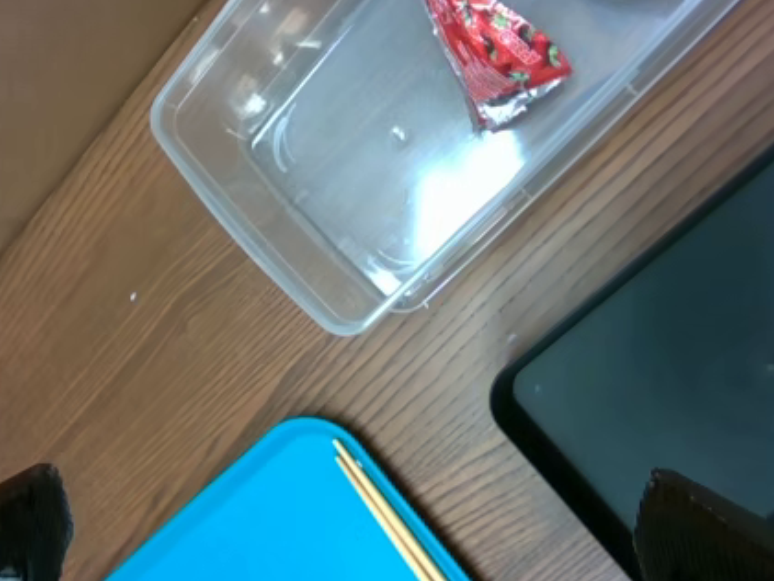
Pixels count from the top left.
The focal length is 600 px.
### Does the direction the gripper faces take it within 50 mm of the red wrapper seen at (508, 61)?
No.

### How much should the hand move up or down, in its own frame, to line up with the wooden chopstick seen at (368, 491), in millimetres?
Down 237 mm.

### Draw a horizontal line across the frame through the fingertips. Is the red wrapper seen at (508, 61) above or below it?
Above.

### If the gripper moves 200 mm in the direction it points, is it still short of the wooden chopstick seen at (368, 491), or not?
Yes.

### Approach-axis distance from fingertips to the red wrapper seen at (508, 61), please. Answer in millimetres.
318 mm.

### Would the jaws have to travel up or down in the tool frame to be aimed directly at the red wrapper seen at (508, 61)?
Up.

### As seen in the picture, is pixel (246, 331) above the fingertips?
Yes.

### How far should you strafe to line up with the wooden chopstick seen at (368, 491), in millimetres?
Right 12 mm.

